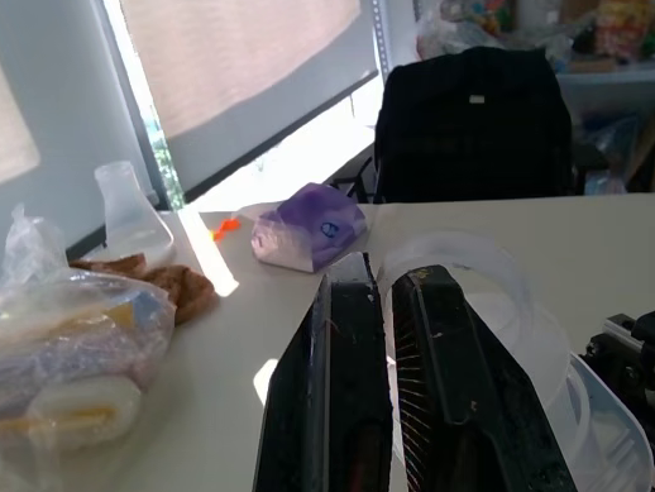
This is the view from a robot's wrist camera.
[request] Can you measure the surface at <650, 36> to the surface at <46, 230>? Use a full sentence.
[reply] The distance from the surface at <650, 36> to the surface at <46, 230> is 1591 millimeters.
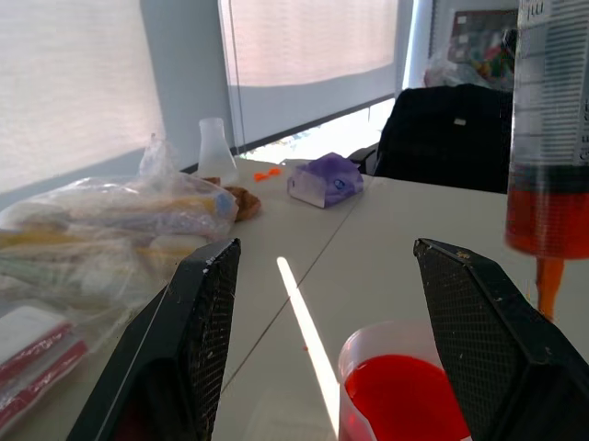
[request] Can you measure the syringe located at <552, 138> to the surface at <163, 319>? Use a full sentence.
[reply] The distance from the syringe located at <552, 138> to the surface at <163, 319> is 161 millimeters.
